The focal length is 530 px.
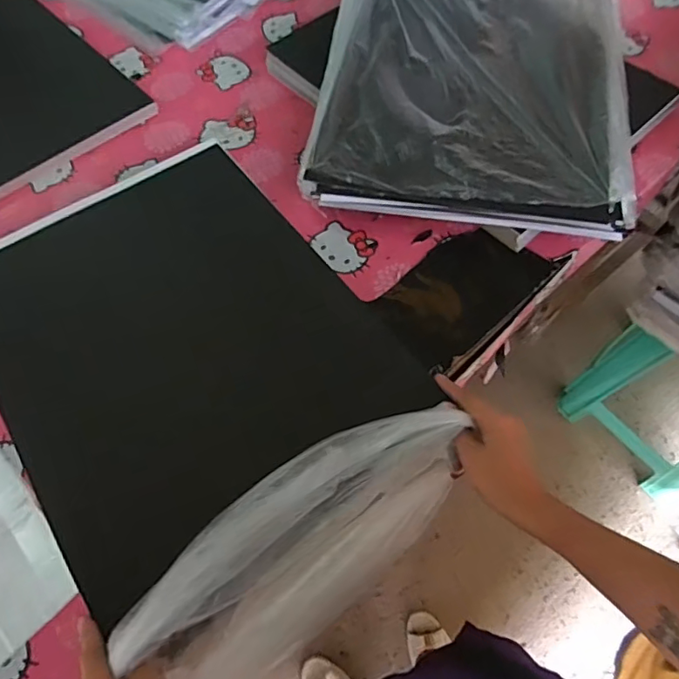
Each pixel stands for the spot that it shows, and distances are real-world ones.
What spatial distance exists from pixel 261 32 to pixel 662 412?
1462 mm

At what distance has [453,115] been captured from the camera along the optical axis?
0.741 meters

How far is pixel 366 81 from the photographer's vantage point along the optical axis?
2.499 ft

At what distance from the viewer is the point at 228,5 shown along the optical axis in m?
0.952

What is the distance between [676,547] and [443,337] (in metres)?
1.216

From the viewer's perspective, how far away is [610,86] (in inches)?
29.25

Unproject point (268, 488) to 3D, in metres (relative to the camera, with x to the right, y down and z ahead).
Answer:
(-0.062, 0.130, 0.469)

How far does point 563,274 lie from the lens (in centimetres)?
71.8

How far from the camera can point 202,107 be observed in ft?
2.796

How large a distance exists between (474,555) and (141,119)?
1238 mm

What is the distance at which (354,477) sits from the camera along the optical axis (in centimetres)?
51.4

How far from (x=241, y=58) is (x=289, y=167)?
0.905ft

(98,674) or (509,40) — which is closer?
(98,674)

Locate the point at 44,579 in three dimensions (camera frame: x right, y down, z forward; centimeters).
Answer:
(-29.0, 23.6, 53.8)

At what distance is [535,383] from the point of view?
1.653 m

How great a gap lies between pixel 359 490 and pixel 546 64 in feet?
2.132

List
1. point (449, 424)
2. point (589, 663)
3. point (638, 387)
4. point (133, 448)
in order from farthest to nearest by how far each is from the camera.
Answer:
1. point (638, 387)
2. point (589, 663)
3. point (133, 448)
4. point (449, 424)

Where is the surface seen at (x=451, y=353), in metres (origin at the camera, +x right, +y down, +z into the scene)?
(0.134, 0.017, 0.631)

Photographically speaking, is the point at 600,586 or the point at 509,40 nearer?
the point at 600,586

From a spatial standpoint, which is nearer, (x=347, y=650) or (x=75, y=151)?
(x=75, y=151)

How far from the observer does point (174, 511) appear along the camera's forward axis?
1.818 feet

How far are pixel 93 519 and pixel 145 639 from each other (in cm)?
15.3

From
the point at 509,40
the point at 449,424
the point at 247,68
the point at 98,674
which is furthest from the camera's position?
the point at 247,68
